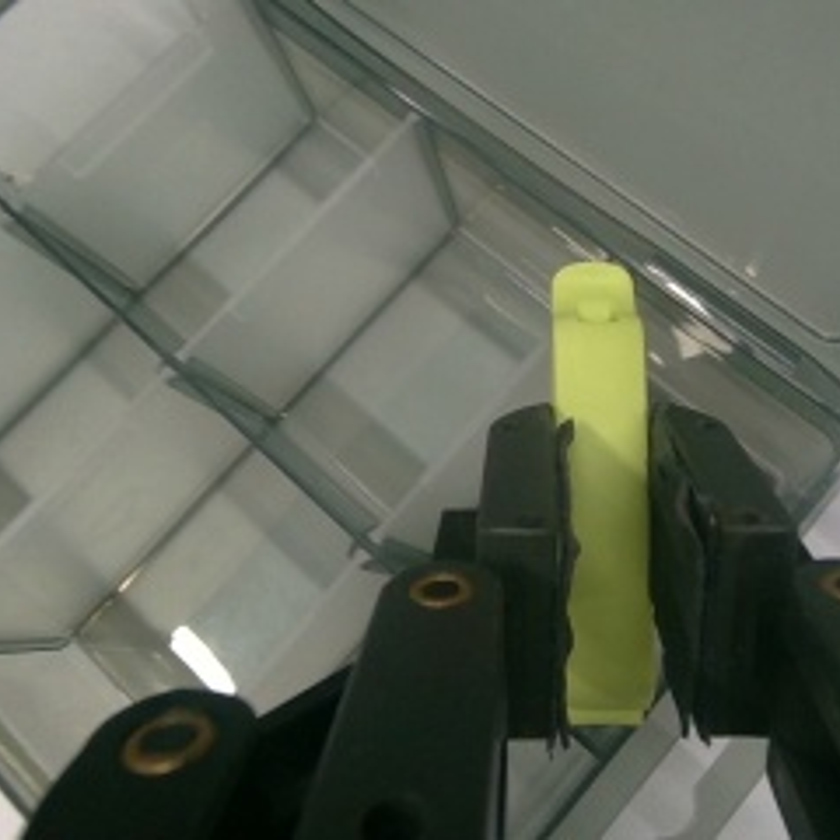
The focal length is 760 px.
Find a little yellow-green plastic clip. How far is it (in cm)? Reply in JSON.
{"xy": [600, 400], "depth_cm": 9.0}
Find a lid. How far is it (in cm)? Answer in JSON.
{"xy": [831, 148], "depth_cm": 17.2}
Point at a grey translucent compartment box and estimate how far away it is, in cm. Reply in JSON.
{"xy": [194, 239], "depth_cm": 18.2}
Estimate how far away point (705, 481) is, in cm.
7.7
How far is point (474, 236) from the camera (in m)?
0.177
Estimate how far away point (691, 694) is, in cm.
7.6
